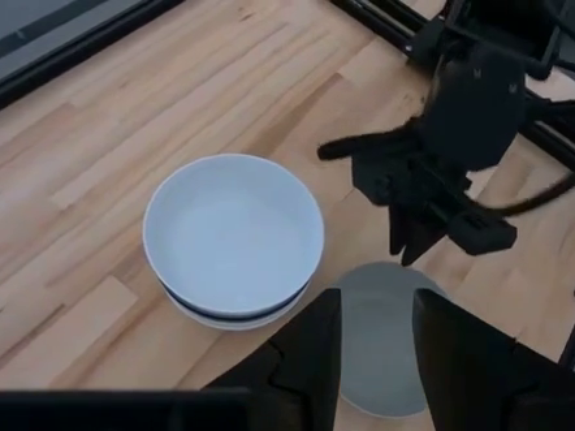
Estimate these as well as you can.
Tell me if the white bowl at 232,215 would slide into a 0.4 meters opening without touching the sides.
Yes.
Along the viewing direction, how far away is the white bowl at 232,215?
41.2 centimeters or so.
